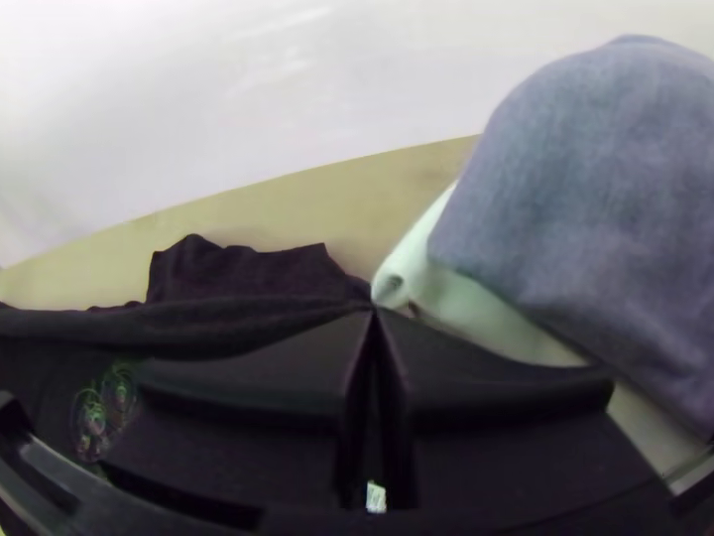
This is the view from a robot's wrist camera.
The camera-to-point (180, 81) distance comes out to 13 inches.
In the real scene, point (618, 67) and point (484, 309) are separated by 4 inches, point to point.
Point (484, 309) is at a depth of 4 inches.
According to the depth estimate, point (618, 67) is 3 inches from the camera.
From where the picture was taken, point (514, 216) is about 3 inches away.
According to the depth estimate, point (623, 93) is 3 inches from the camera.
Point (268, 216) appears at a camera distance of 11 inches.
